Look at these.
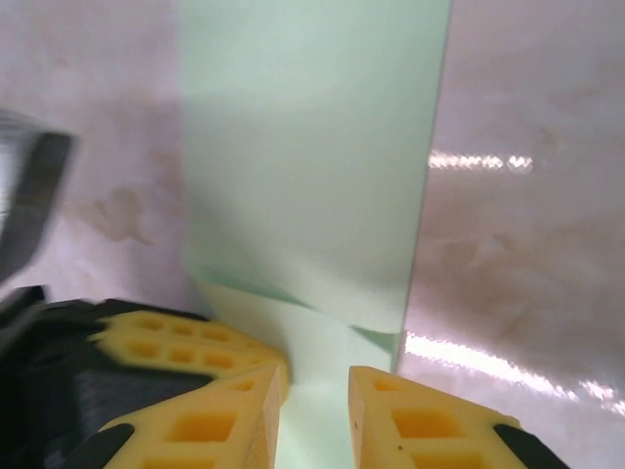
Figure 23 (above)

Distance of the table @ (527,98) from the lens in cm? 8.4 centimetres
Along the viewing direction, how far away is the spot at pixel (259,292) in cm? 14.0 centimetres
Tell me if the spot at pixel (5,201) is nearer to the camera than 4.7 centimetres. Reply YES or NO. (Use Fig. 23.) NO
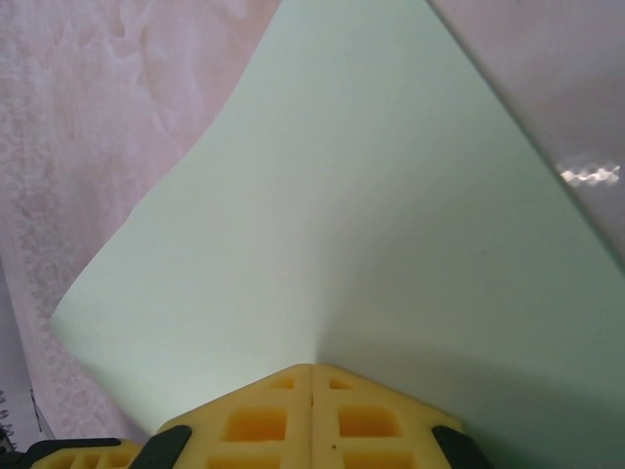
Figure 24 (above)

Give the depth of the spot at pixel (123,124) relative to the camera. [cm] 14.5 centimetres
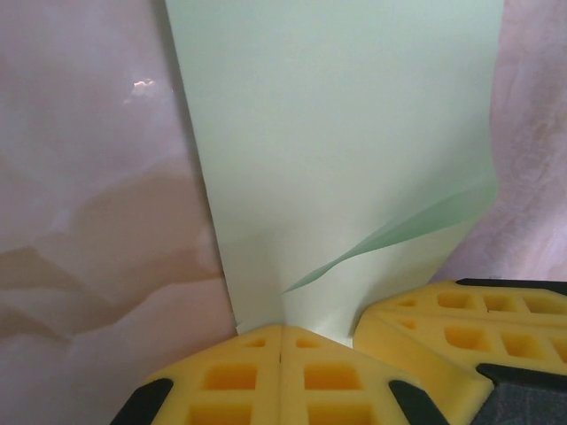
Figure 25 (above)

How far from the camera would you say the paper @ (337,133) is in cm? 8.0 centimetres
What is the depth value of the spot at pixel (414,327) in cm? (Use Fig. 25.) 9.0 centimetres
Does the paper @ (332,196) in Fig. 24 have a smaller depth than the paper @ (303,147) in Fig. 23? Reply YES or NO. YES
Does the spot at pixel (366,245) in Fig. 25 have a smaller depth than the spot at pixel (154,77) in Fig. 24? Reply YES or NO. YES
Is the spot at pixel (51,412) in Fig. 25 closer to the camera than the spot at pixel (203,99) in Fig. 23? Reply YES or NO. YES
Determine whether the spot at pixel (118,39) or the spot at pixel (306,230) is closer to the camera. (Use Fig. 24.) the spot at pixel (306,230)
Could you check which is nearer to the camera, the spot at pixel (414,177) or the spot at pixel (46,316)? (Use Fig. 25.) the spot at pixel (46,316)
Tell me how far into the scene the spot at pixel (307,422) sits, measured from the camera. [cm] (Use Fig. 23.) 14.2 centimetres
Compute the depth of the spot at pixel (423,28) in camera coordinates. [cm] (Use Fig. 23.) 9.2 centimetres
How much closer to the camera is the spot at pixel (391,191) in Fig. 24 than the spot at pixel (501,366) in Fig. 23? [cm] 3.1 centimetres
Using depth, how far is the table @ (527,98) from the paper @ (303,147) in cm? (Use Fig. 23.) 6.0 centimetres
